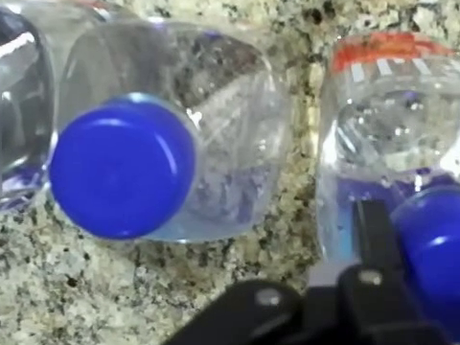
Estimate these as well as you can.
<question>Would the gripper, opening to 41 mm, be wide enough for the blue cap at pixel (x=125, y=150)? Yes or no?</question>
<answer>yes</answer>
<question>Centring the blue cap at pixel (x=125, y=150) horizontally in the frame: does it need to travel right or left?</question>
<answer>right</answer>
